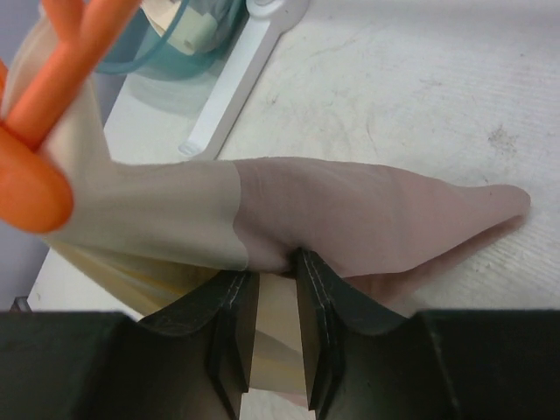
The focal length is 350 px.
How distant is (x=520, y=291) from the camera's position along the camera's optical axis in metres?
0.20

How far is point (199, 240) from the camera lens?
10.4 cm

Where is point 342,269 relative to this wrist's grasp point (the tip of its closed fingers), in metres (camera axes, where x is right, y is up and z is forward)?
(0.034, -0.010, 0.017)

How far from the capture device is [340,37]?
30.2 centimetres

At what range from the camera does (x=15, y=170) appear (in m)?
0.06

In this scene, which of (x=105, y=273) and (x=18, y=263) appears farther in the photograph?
(x=18, y=263)

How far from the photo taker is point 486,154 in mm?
219

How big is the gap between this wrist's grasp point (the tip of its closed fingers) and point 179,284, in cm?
4.8

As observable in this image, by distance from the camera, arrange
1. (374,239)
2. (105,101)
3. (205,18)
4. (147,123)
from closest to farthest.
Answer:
1. (374,239)
2. (205,18)
3. (147,123)
4. (105,101)

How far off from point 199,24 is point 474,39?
23.9 cm

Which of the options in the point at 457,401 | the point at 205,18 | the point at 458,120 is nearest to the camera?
the point at 457,401

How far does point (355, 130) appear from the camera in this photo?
0.28 metres

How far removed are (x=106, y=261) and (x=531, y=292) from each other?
0.710 feet

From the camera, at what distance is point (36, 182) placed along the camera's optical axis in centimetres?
6.3

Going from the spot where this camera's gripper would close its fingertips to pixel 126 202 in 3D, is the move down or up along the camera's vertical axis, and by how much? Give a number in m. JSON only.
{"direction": "up", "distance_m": 0.020}

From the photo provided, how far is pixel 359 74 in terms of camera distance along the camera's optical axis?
28.4 centimetres

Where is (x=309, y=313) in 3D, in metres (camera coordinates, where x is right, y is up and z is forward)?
(0.009, -0.031, 0.102)

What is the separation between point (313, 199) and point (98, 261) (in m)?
0.09

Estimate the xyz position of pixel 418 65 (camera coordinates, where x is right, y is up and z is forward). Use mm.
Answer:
(105, 108, 257)

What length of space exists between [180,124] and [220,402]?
1.218ft

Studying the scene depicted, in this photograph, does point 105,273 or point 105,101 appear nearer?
point 105,273

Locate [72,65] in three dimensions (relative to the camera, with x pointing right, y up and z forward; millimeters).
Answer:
(-37, 26, 61)

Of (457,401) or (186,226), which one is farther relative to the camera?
(186,226)

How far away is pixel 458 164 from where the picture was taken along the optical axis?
0.23 meters

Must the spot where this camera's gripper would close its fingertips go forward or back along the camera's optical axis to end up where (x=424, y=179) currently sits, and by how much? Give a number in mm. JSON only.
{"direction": "forward", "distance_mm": 53}

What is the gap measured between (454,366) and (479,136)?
0.23m

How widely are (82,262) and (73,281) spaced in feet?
1.47
